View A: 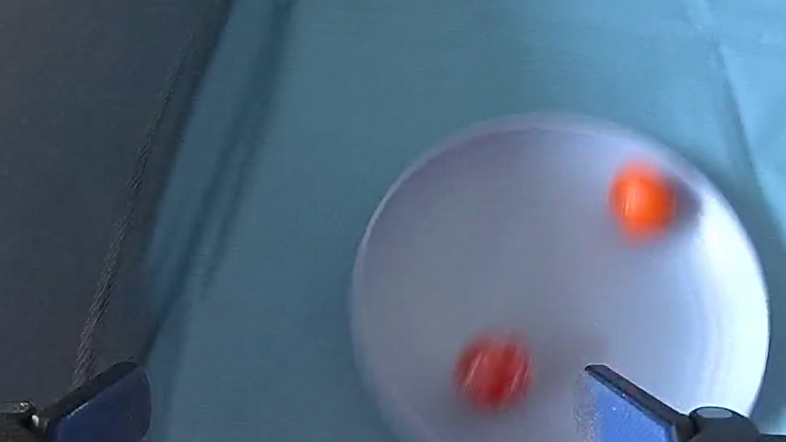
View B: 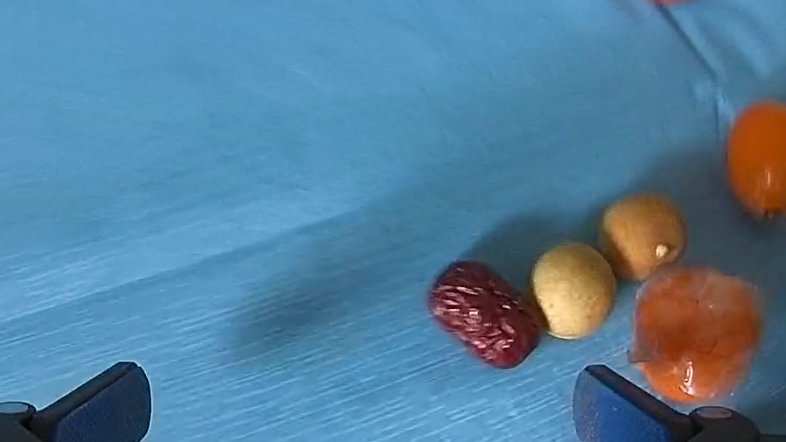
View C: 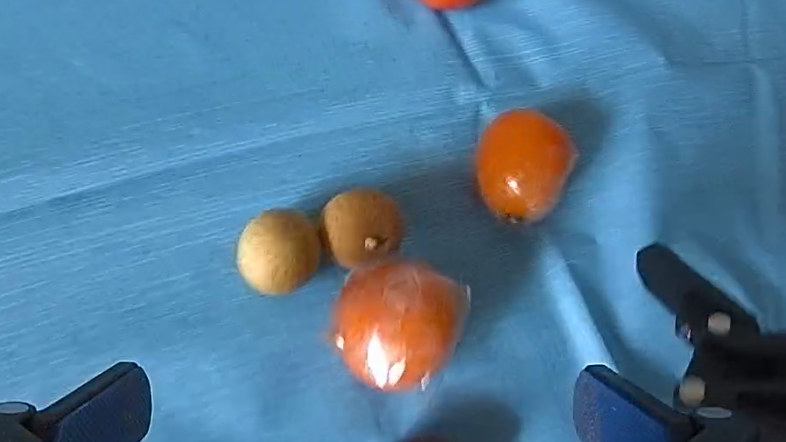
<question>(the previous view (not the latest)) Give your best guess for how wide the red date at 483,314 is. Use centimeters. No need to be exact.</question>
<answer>The red date at 483,314: about 2 cm.</answer>
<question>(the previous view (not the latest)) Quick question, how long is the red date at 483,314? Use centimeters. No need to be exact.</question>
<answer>Probably 3 cm.</answer>
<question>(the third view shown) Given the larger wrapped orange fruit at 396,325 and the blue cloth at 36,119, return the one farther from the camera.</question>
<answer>The blue cloth, by depth.</answer>
